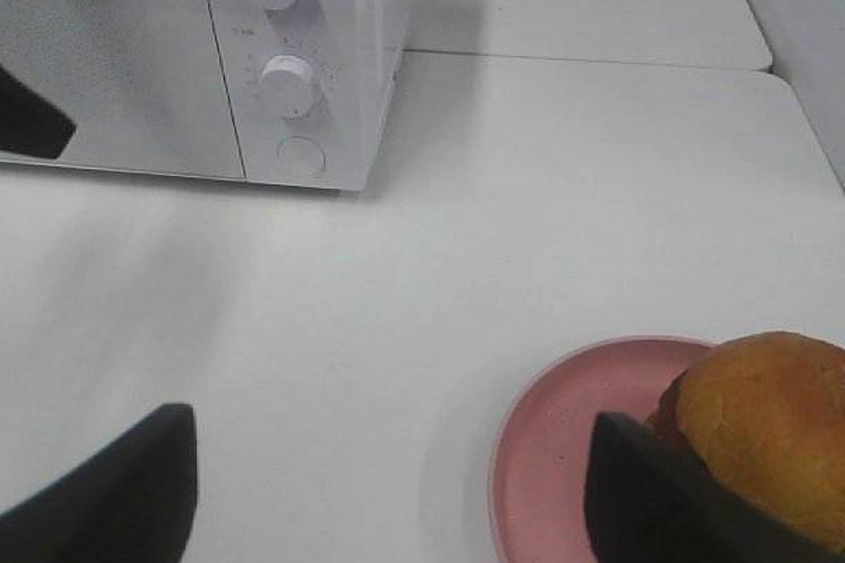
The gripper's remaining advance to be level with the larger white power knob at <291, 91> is 37.1 cm.
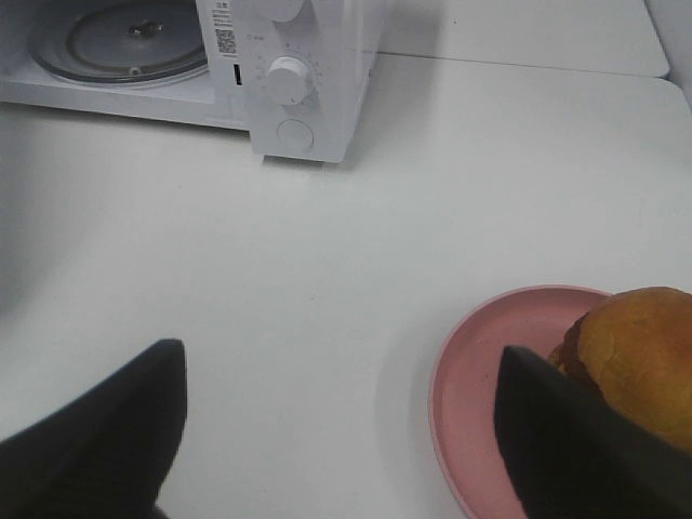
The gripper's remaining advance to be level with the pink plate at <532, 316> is 25.7 cm.
